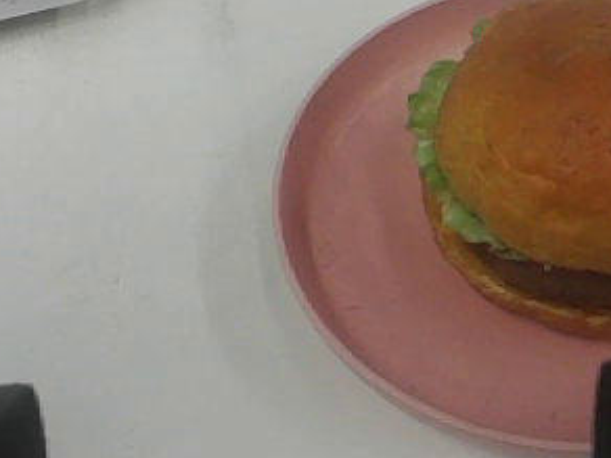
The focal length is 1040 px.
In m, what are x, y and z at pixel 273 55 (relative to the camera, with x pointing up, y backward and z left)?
(0.081, -0.485, 0.015)

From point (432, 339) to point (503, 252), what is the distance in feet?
0.183

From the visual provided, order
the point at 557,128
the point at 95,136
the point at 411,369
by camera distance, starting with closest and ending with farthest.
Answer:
the point at 557,128 → the point at 411,369 → the point at 95,136

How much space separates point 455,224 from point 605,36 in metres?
0.076

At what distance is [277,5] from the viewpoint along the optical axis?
50.2 centimetres

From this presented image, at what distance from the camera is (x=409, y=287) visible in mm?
404

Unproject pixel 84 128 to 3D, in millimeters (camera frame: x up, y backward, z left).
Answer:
(46, -475, 101)

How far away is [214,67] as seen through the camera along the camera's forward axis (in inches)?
19.09

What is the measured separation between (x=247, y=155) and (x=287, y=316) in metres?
0.082

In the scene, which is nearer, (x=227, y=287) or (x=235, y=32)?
(x=227, y=287)

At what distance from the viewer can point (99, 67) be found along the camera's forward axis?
0.494m

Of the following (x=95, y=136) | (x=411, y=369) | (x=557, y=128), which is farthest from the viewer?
(x=95, y=136)

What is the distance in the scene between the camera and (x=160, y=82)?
0.484m

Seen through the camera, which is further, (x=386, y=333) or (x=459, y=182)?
(x=386, y=333)

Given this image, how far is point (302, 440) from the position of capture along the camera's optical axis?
381 mm

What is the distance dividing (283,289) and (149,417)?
0.233 ft

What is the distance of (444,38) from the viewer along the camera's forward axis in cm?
44.9

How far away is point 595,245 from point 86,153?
24.0cm

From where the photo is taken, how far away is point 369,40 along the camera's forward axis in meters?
0.438

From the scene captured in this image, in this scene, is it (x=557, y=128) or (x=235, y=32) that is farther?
(x=235, y=32)

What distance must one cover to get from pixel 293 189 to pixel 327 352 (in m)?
0.067

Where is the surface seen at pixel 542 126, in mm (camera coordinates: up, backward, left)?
(31, -315, -72)

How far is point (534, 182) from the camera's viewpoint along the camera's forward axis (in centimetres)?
31.6
